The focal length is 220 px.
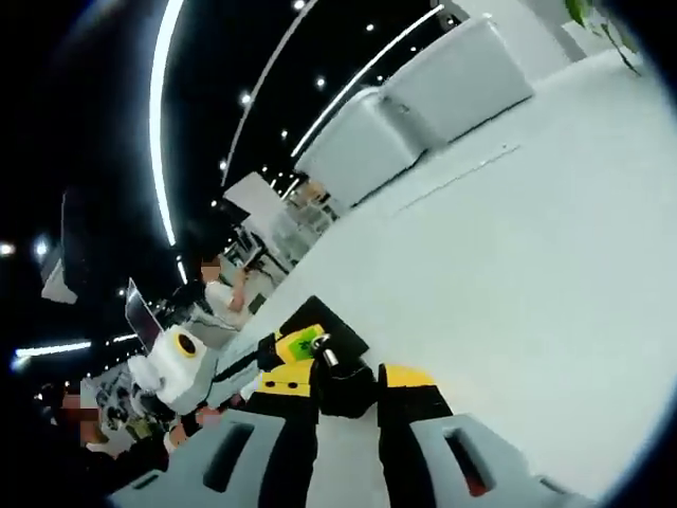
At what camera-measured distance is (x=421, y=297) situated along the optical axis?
176 millimetres

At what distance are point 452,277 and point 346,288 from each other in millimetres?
164

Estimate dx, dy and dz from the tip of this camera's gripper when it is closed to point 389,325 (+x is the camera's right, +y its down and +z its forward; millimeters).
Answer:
(23, 4, 51)

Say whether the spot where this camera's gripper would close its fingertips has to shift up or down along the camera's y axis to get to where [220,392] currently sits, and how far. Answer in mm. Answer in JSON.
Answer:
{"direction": "down", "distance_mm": 64}

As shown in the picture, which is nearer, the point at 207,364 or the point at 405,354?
the point at 405,354

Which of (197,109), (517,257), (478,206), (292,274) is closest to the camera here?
(517,257)

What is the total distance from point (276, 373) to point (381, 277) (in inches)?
7.26

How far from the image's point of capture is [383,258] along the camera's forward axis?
11.45 inches

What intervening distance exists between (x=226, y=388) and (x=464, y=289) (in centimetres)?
21.0

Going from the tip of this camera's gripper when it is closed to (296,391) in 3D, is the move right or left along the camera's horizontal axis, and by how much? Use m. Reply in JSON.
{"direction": "left", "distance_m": 0.032}

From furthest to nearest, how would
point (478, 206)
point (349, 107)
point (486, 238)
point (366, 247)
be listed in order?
point (349, 107) → point (366, 247) → point (478, 206) → point (486, 238)

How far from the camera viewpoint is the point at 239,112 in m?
2.716

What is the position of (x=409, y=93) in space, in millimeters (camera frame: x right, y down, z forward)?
(163, -432, 467)

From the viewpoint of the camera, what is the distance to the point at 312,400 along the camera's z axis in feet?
0.234

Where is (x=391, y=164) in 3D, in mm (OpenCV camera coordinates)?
(138, -291, 669)

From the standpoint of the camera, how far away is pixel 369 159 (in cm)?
68.5

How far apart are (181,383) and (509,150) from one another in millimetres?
467

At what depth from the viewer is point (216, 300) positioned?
1.401 meters

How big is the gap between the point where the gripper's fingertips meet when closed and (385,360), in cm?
3.3

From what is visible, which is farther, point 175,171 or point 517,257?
point 175,171

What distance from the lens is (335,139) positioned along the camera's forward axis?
664 mm

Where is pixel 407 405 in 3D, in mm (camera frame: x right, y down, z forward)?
(20, 52, 62)

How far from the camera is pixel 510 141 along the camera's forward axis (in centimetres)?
25.1

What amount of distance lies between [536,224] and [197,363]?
31.1 centimetres

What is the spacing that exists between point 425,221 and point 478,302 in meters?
0.174

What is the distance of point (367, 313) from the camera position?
216 mm

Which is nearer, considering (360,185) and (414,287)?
(414,287)
